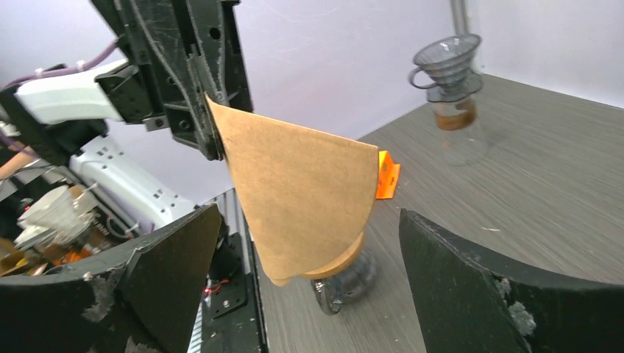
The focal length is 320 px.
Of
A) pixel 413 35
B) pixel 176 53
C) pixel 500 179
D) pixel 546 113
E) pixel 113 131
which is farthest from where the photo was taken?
pixel 413 35

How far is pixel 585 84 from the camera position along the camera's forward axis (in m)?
0.605

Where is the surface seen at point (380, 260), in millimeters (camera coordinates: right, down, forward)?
(107, 133, 507)

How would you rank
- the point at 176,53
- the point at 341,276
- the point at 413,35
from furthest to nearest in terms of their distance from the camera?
the point at 413,35 → the point at 341,276 → the point at 176,53

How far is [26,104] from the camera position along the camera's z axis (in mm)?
408

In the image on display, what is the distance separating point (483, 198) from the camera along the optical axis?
519mm

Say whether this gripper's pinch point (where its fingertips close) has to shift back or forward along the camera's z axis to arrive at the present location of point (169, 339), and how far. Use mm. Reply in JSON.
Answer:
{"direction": "back", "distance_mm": 50}

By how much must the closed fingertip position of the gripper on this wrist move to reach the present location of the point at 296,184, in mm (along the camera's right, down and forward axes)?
(-5, -13, -6)

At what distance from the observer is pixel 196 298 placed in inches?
4.78

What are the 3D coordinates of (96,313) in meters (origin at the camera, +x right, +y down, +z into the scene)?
(-0.045, 0.028, 0.065)

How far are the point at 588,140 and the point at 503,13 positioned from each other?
360mm

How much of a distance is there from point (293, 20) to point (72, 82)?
19.50 inches

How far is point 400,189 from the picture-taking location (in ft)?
2.024

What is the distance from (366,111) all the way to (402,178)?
30.8cm

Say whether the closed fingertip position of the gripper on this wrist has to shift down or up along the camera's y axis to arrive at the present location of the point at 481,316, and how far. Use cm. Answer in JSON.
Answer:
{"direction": "down", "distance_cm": 1.7}

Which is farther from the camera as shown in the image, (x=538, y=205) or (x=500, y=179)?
(x=500, y=179)

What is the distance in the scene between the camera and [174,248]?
0.335ft

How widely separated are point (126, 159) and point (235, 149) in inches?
17.60

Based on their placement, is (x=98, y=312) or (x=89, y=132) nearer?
(x=98, y=312)

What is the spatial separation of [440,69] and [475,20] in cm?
42.7

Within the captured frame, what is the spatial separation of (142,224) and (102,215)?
3.91 inches

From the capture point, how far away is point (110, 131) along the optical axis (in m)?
0.736

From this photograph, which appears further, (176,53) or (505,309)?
(176,53)

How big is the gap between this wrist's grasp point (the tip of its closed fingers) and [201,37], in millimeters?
123

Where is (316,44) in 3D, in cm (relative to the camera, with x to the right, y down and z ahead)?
(0.7, -31.9, 76.2)

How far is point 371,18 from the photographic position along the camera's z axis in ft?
2.518

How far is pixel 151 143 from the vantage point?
2.540ft
